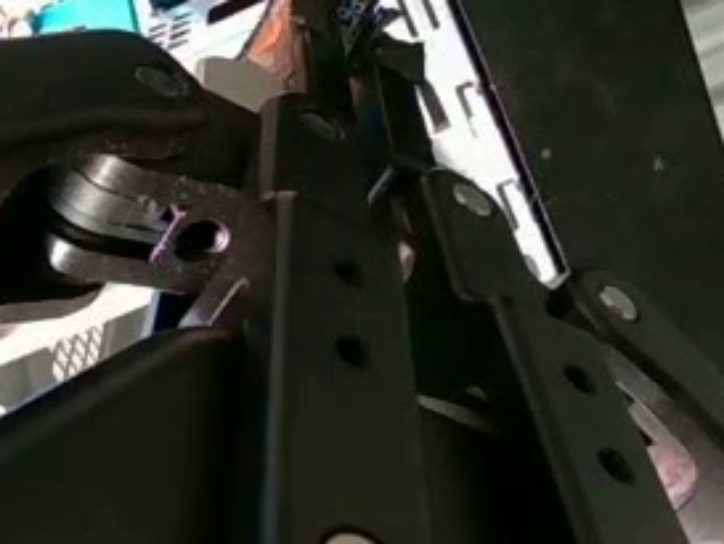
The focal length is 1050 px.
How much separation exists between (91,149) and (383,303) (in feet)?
0.11

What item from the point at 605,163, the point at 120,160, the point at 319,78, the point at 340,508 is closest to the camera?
the point at 340,508

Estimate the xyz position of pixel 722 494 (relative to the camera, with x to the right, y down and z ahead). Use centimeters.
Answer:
(3.6, 2.2, 11.1)

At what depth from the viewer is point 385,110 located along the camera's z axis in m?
0.14

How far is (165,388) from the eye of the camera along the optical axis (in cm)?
8.1

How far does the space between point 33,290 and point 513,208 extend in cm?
12.2

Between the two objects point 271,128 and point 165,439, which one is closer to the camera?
point 165,439

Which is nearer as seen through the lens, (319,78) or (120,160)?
(120,160)

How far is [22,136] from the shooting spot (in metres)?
0.09

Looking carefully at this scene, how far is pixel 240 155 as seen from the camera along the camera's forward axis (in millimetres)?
120

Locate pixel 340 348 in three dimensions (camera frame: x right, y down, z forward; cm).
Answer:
(-0.2, 0.6, 8.8)

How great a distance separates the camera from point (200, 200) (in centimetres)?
11.0

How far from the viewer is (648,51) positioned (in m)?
0.19

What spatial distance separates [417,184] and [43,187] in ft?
0.15

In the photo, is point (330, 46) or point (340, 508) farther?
point (330, 46)

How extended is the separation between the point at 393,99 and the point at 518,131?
55mm

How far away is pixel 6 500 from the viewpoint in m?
0.07

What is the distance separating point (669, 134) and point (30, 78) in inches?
5.26

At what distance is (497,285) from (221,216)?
0.03m

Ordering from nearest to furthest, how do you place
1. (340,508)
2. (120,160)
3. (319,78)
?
(340,508) < (120,160) < (319,78)

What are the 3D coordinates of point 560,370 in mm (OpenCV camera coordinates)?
(18, 9, 99)

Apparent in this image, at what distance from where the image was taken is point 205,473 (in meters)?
0.08

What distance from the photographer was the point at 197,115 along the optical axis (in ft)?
0.37
